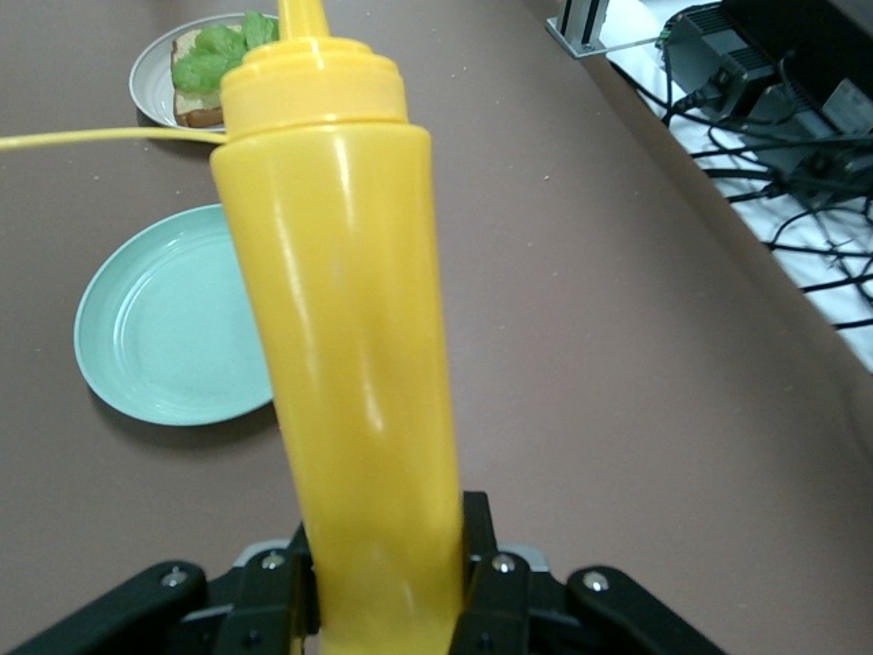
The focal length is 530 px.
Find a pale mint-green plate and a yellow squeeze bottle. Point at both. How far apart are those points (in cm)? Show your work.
Pale mint-green plate: pixel (165, 335), depth ≈ 40.8 cm
Yellow squeeze bottle: pixel (322, 164), depth ≈ 8.3 cm
Offset across the image ≈ 19.7 cm
Depth offset = 40.8 - 8.3 = 32.5 cm
Straight-line distance = √(offset across the image² + depth offset²) = √(19.7² + 32.5²) = 38.0 cm
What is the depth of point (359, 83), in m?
0.086
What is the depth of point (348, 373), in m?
0.091
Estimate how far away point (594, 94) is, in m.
0.574
